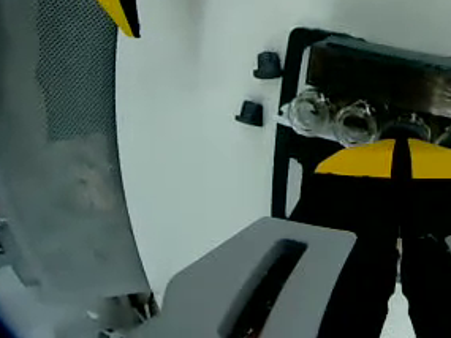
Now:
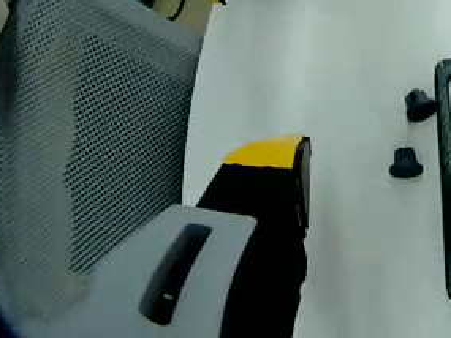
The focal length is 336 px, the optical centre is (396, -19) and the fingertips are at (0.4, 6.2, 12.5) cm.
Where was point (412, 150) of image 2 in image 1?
[258, 106]
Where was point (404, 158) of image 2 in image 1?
[248, 111]
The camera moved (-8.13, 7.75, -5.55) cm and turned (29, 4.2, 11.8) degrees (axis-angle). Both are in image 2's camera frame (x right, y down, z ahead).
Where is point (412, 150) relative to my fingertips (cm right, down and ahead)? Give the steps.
In image 1: (258, 106)
Lens distortion: noticeable, but triangulation still works here
Without the rotation = (258, 106) rotated by (-29, -4.2, -11.8) degrees = (219, 438)
Parallax in y = 438 − 150 = 288 px
Pixels from centre = 438 − (-19) = 457 px
Depth = (focal length × move down − pixels from centre × move ahead) / parallax = (336 × 7.75 − 457 × (-5.55)) / 288 = (2604 − (-2536.35)) / 288 = 5140.35 / 288 = 17.8 cm
Right of the camera ≈ 0.9 cm
Down from the camera ≈ 9.9 cm
Offset = (right, down, depth) − fingertips = (0.9, 9.9, 17.8) − (0.4, 6.2, 12.5) = (0.5, 3.7, 5.3) cm
Between the fingers? no
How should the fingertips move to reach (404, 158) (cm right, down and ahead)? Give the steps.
In image 1: (248, 111)
Lens distortion: noticeable, but triangulation still works here
Without the rotation = (248, 111) rotated by (-29, -4.2, -11.8) degrees = (203, 455)
Parallax in y = 455 − 158 = 297 px
Pixels from centre = 455 − (-19) = 474 px
Depth = (focal length × move down − pixels from centre × move ahead) / parallax = (336 × 7.75 − 474 × (-5.55)) / 297 = (2604 − (-2630.7)) / 297 = 5234.7 / 297 = 17.6 cm
Right of the camera ≈ 0.4 cm
Down from the camera ≈ 10.3 cm
Offset = (right, down, depth) − fingertips = (0.4, 10.3, 17.6) − (0.4, 6.2, 12.5) = (0.0, 4.1, 5.1) cm
Between the fingers? no
